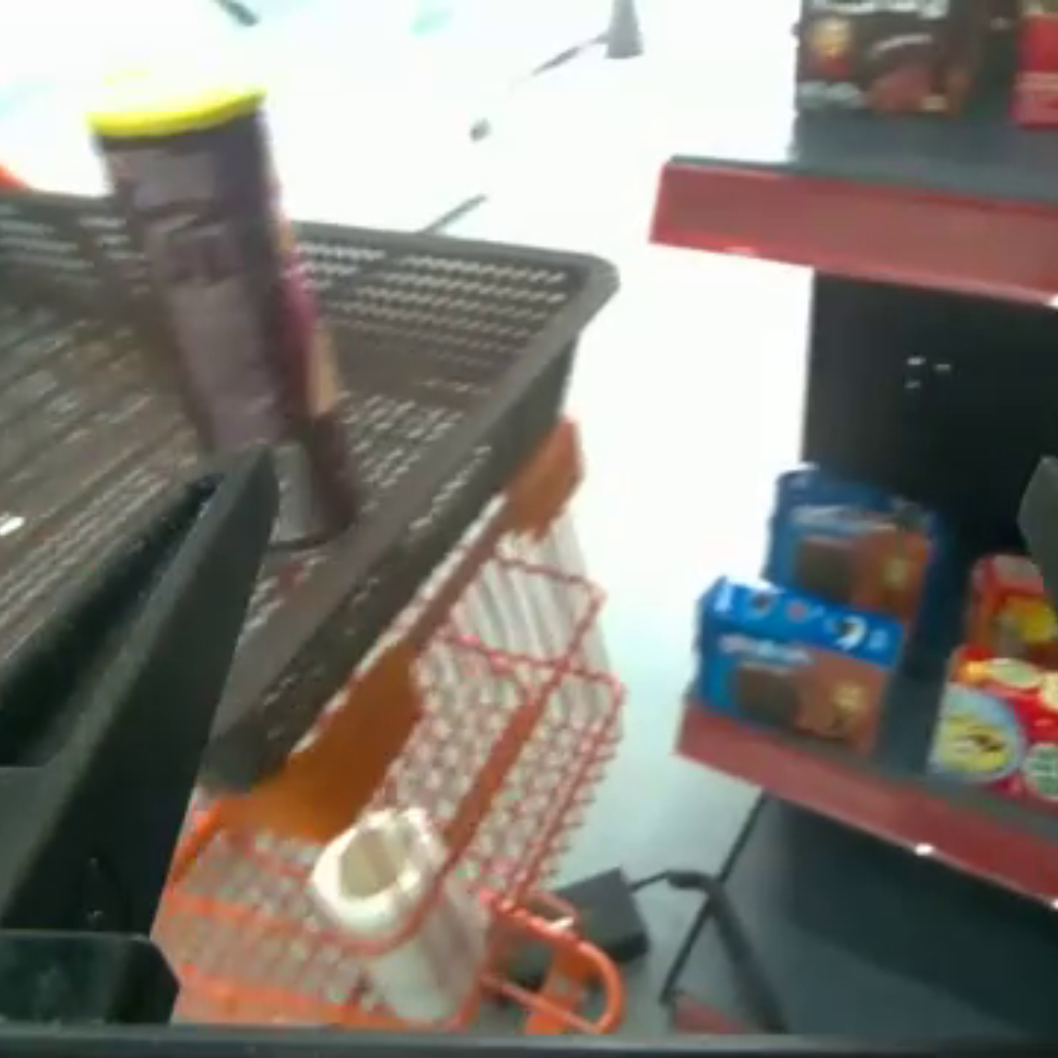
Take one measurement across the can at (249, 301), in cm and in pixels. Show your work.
Real size ≈ 5.0 cm
Opposite edges: (171, 322), (310, 285)
Size in pixels = √((310 − 171)² + (322 − 285)²) = 144 px
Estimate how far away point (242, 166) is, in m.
0.308
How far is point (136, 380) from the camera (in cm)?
53.8
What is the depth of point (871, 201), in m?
0.407
